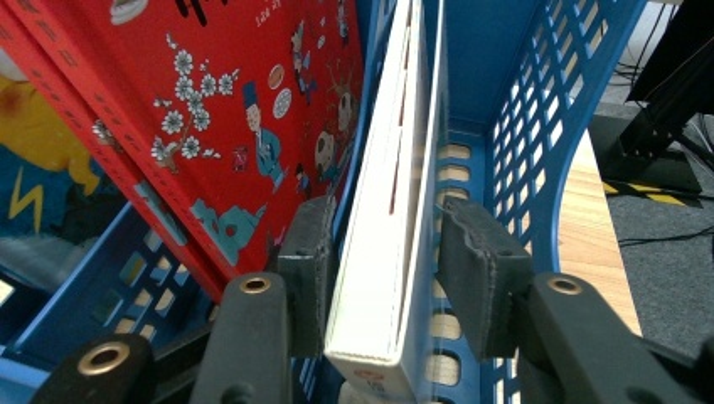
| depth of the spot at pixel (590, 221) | 26 centimeters. |
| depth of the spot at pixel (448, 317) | 21 centimeters. |
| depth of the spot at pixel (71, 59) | 8 centimeters. |
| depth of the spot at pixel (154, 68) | 10 centimeters. |
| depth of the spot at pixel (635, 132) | 110 centimeters. |
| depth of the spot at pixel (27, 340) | 11 centimeters. |
